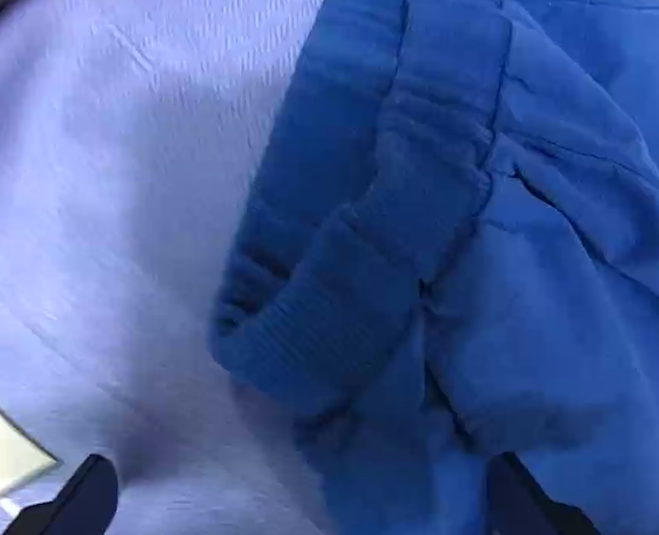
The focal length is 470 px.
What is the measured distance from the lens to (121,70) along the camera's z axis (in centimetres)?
11.2

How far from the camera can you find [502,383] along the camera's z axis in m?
0.12

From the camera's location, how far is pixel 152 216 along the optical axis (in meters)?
0.11

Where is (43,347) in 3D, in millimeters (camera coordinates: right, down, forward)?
(-71, 18, 100)

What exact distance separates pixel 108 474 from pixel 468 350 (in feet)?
0.30

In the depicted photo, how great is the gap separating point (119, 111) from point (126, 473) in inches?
3.70

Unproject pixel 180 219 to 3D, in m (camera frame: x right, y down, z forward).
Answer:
(-0.037, -0.012, 0.112)

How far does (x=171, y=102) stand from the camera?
11.5cm

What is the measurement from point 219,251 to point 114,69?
0.198ft

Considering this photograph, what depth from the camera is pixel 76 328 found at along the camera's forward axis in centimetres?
10.3

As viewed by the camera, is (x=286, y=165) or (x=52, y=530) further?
(x=286, y=165)

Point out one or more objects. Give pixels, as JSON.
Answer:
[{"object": "pants", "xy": [567, 267]}, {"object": "purple sheet", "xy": [57, 207]}]

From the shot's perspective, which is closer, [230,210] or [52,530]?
[52,530]

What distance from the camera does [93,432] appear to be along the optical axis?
100 mm

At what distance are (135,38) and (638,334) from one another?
0.586 feet

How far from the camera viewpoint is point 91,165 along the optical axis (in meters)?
0.11

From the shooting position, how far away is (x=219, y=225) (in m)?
0.11
